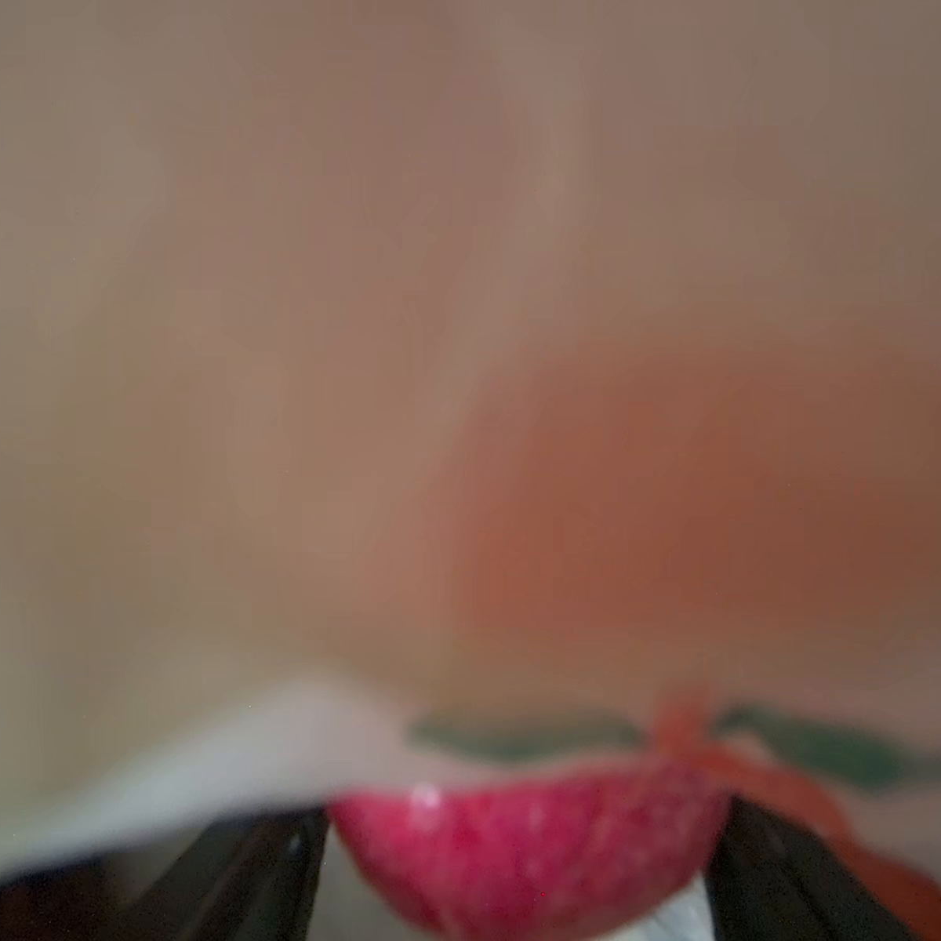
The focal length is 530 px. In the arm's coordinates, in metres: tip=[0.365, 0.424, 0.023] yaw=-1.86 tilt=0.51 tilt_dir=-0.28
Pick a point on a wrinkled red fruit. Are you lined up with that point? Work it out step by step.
Wrinkled red fruit: pixel (540, 860)
Spot straight below the gripper: (516, 763)
Error right in the picture ≈ 0.004 m
Error up in the picture ≈ 0.004 m
Picture right, in the arm's axes = (cos(yaw), sin(yaw)) = (cos(-1.86), sin(-1.86)) = (-0.285, -0.958)
Picture up, in the arm's axes = (-sin(yaw), cos(yaw)) = (0.958, -0.285)
Move = error right × picture right + error up × picture up = 0.004 × (-0.285, -0.958) + 0.004 × (0.958, -0.285) = (0.003, -0.005) m
New position = tip + move = (0.365, 0.424) + (0.003, -0.005) = (0.368, 0.419) m
Length of the move = √(0.003² + (-0.005)²) = 0.006 m
Lined up (within 0.02 m)? 0.006 < 0.02, so yes
